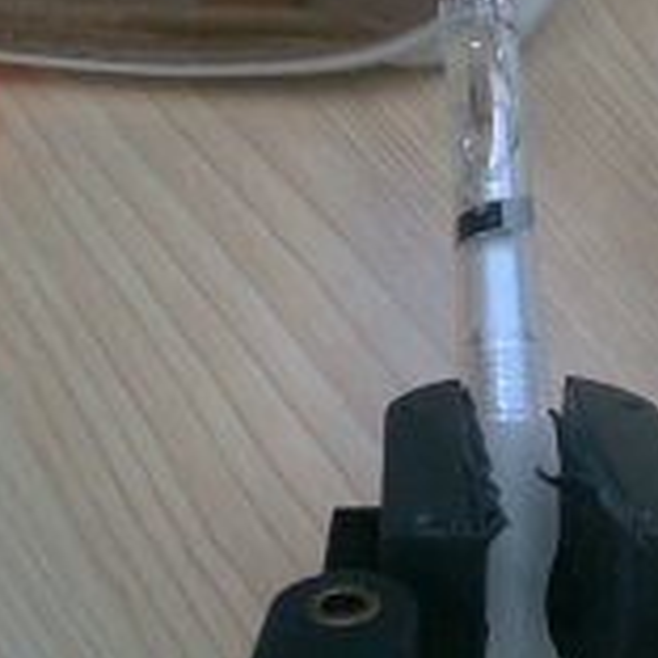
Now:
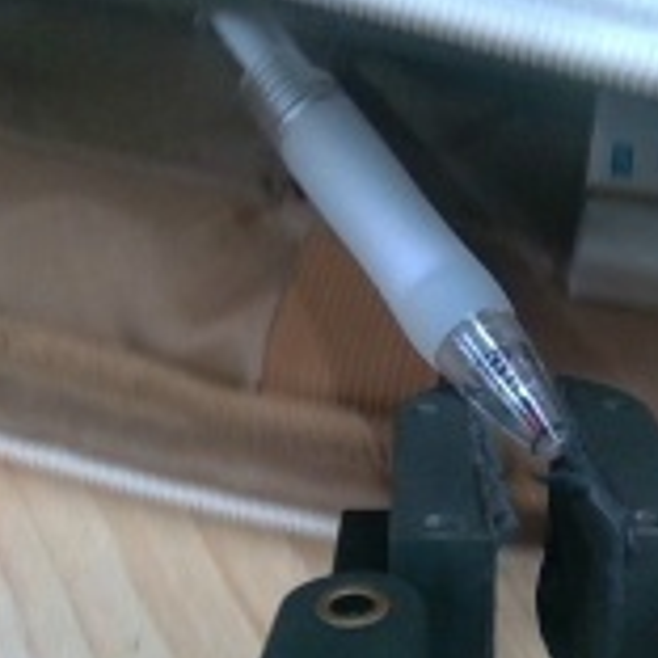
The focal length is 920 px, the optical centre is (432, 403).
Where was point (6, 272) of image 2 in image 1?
out of view
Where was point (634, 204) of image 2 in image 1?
out of view
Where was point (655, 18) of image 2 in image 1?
out of view
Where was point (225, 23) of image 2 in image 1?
out of view
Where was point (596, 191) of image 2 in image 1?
out of view
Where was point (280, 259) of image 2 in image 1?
out of view
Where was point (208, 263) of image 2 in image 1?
out of view
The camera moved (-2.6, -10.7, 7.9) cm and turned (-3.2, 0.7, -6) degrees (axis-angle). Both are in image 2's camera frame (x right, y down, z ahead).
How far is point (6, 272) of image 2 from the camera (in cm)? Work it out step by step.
Same point in image 1: out of view, so can't triangulate
Estimated depth ≈ 14.1 cm
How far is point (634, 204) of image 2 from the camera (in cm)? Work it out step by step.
Same point in image 1: out of view, so can't triangulate
Estimated depth ≈ 13.1 cm
